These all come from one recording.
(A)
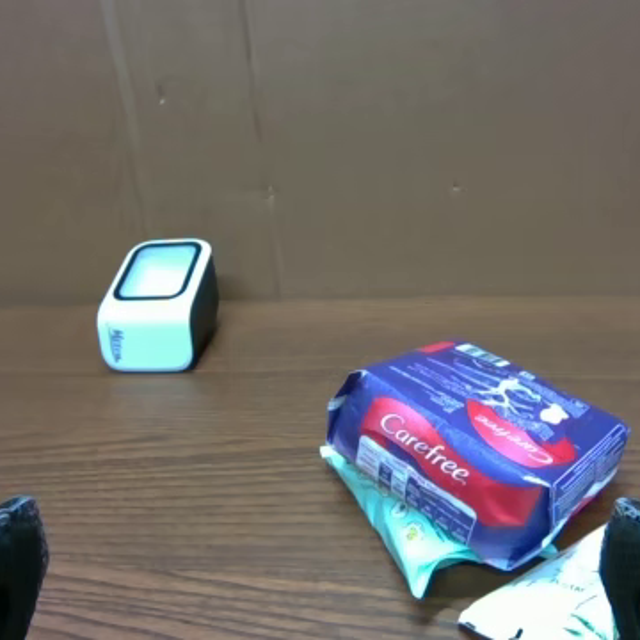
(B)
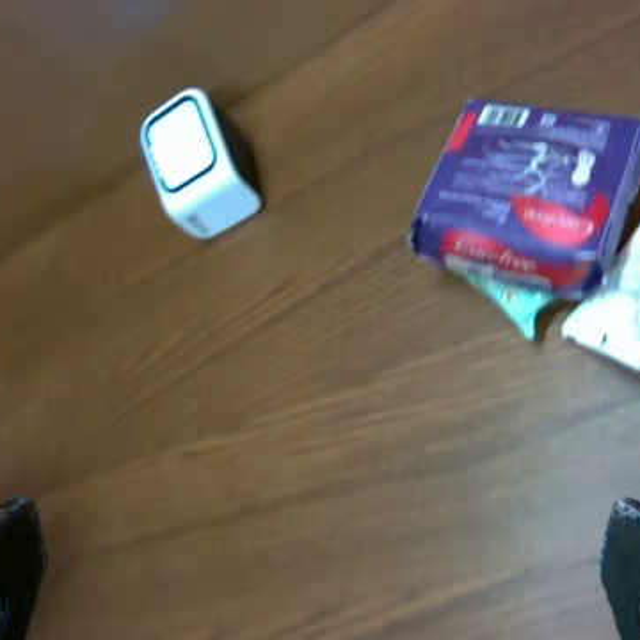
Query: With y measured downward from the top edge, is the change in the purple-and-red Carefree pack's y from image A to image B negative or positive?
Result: negative
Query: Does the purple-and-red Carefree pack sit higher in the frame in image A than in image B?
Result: no
